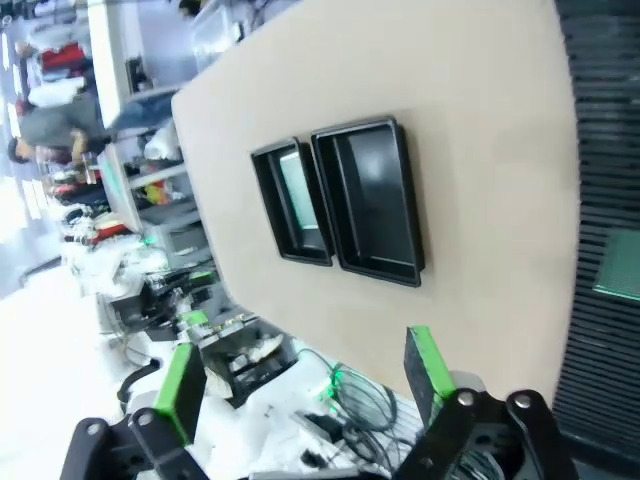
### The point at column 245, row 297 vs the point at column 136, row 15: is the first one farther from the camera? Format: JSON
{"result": false}

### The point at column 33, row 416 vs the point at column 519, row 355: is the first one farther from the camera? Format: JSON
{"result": true}

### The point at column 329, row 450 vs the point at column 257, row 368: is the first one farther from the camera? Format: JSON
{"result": false}

